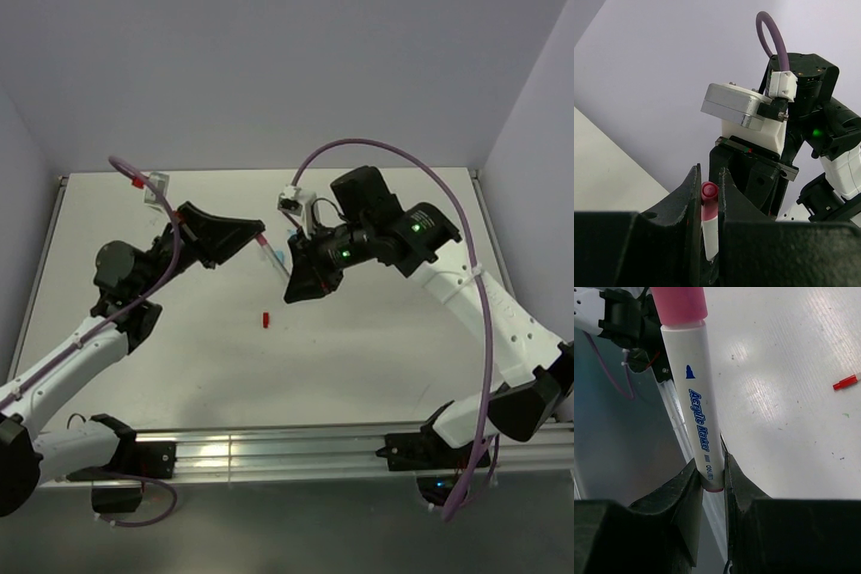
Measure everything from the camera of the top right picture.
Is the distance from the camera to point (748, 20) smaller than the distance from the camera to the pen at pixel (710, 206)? No.
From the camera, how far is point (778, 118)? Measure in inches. 6.6 in.
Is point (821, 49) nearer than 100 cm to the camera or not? Yes.
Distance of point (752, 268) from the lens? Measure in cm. 3.1 cm.
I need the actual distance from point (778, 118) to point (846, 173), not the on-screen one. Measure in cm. 28.0 cm.
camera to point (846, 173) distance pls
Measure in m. 0.380 m.
